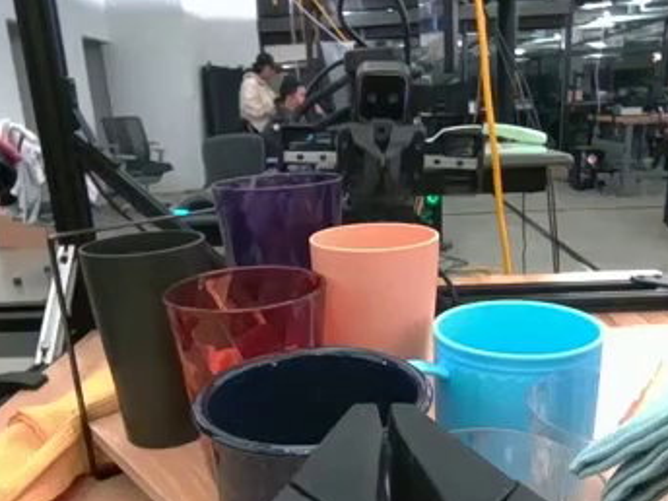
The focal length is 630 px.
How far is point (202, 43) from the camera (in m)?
5.47
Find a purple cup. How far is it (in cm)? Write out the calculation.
Position in the image: (278, 206)
Opposite edges: (220, 220), (338, 220)
Apparent size = 338 - 220 = 118 px
Physical size ~ 7.9 cm
Distance = focal length * physical size / apparent size = 630 * 7.9 / 118 = 42.2 cm
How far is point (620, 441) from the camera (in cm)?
17.2
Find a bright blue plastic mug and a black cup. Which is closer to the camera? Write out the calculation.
Bright blue plastic mug: at (501, 367), depth ~ 29.3 cm
Black cup: at (134, 265), depth ~ 37.0 cm
Compare the depths: 29.3 < 37.0
Closer: bright blue plastic mug
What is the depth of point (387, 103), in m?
0.57
